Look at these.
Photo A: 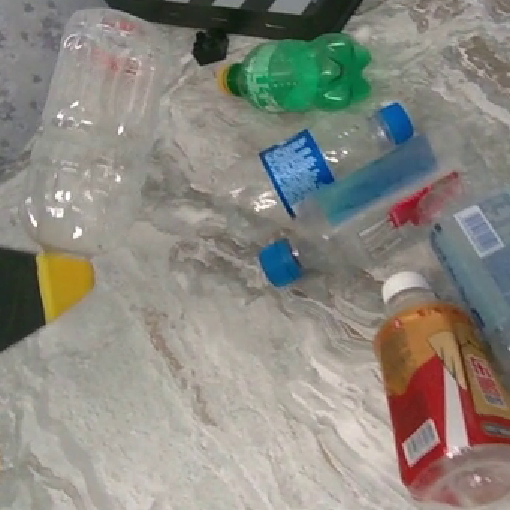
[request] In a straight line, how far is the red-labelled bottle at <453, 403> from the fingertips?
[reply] around 20.9 cm
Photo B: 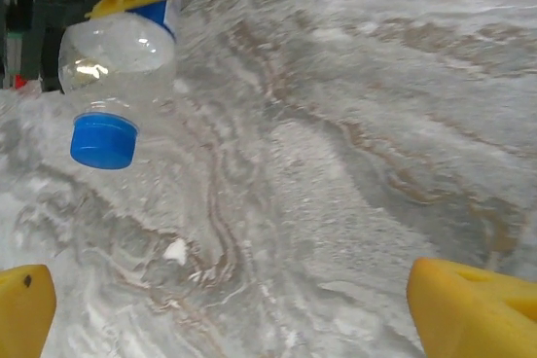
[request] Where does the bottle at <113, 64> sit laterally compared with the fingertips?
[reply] 5.6 cm left
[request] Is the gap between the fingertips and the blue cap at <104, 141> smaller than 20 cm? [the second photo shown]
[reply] yep
